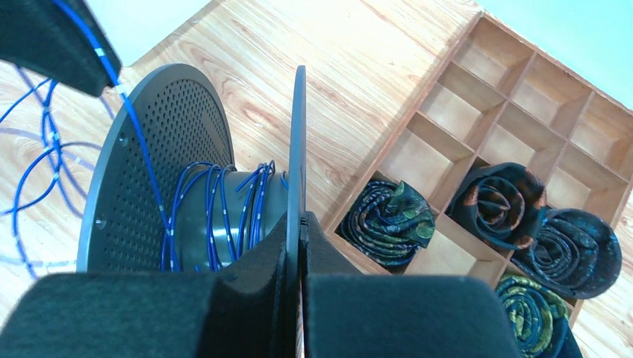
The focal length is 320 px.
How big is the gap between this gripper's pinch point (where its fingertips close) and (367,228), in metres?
0.177

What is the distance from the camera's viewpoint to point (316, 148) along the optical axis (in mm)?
391

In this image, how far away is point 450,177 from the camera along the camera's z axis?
0.379 m

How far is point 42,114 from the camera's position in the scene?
365 millimetres

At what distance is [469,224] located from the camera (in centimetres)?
32.4

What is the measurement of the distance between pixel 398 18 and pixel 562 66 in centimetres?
21.5

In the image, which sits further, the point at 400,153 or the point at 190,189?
the point at 400,153

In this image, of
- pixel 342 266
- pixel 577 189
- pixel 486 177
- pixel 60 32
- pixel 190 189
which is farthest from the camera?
pixel 577 189

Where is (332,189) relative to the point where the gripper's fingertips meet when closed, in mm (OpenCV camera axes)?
(28, -5, 232)

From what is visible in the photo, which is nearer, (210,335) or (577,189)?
(210,335)

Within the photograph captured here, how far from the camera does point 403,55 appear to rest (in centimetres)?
43.4

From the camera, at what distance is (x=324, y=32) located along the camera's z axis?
430mm

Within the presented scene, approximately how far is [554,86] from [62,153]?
0.612 m

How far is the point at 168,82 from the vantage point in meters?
0.144

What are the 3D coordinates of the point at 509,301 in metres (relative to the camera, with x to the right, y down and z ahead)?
(0.203, 0.129, 0.329)

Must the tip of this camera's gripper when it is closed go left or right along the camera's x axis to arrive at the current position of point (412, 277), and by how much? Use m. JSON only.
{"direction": "right", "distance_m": 0.016}

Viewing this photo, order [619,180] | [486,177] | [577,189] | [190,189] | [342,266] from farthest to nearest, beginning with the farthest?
[577,189] → [619,180] → [486,177] → [190,189] → [342,266]

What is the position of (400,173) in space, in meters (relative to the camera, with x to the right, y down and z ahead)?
(0.106, -0.004, 0.390)

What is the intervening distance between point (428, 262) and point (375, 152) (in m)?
0.144

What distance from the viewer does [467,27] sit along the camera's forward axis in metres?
0.396

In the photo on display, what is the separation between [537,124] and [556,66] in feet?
0.281

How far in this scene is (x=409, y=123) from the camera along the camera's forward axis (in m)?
0.391

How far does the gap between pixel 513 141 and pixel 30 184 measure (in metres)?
0.578

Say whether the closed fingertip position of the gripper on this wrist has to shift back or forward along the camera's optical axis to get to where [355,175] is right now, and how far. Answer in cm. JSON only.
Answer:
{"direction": "forward", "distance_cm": 23.9}

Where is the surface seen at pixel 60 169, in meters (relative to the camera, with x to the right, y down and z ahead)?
(-0.282, -0.008, 0.355)

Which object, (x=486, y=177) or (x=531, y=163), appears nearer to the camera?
(x=486, y=177)

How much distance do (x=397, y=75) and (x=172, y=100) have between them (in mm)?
344
